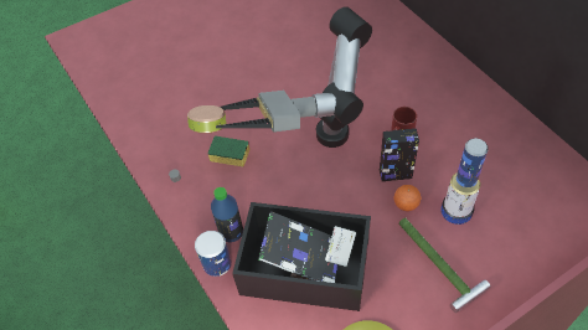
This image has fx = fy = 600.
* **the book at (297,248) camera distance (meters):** 1.42
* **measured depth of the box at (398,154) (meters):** 1.56
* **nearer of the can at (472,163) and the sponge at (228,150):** can
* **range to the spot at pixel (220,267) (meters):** 1.47
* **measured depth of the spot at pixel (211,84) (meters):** 1.91
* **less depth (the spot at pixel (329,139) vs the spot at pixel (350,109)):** spot at pixel (350,109)
